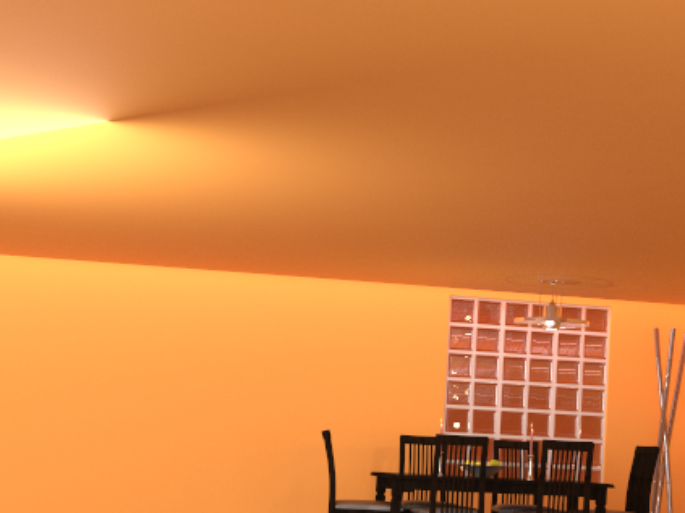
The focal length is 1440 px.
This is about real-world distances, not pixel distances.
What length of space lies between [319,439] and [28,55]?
5282 mm

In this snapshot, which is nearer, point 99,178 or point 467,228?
point 99,178

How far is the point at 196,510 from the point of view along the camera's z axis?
8.85 meters

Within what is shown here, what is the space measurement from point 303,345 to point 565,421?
177cm

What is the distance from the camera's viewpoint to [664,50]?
3.53 m

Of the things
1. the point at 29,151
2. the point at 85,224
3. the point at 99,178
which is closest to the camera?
the point at 29,151

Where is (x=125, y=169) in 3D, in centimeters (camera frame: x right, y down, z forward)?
(-81, -32, 558)

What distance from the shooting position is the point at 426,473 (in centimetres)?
853

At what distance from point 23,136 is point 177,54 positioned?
4.53ft

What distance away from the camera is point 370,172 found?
17.4 ft

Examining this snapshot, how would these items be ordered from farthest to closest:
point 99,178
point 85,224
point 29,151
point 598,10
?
point 85,224 > point 99,178 > point 29,151 > point 598,10

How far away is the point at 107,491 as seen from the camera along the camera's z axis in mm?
8804

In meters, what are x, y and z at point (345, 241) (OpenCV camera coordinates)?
(0.02, -0.07, 7.12)

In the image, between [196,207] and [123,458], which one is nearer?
[196,207]

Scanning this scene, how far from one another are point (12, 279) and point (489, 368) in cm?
299

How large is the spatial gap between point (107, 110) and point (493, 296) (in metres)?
4.96

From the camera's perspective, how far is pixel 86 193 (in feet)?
20.3

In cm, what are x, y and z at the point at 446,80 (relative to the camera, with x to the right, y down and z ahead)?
(28, -48, 396)

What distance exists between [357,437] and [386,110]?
4925 mm

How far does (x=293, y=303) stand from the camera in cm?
908

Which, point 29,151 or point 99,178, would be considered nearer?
point 29,151

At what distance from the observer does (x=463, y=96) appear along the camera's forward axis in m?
4.11

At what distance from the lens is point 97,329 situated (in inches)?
351
